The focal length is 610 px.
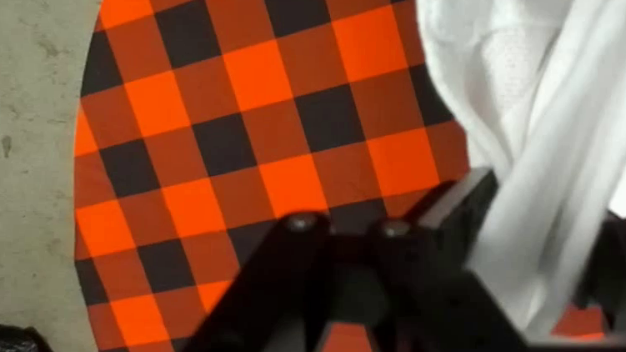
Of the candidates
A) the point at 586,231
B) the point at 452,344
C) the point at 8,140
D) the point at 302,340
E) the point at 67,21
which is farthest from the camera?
the point at 8,140

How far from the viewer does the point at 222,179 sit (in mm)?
457

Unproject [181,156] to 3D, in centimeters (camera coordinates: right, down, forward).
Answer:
(-9.5, -1.5, 46.3)

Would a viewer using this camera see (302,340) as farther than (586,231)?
No

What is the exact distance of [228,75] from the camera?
16.86 inches

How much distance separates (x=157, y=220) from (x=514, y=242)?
38.4cm

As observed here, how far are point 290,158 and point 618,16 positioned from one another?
305 millimetres

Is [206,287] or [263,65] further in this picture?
[206,287]

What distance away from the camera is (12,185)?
155.6 centimetres

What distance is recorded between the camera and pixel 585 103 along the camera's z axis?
0.143 m

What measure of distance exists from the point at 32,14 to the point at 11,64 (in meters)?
0.136

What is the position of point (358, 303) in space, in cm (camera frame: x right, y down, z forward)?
(1.0, 2.6, 13.0)

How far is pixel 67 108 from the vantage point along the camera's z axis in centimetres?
143.4

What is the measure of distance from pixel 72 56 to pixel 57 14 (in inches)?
3.62

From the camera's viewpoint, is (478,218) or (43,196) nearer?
(478,218)

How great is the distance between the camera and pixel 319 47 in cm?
39.9

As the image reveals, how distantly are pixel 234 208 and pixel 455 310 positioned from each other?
0.376m

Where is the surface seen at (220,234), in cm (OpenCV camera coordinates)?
(-6.8, 4.3, 47.3)

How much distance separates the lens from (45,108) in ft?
4.766

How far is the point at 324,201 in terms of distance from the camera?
17.11 inches

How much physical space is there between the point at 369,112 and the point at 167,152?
0.520 feet

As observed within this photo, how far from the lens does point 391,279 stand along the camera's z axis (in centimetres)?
10.9

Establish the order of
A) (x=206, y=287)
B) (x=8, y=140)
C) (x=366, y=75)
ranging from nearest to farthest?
(x=366, y=75) → (x=206, y=287) → (x=8, y=140)
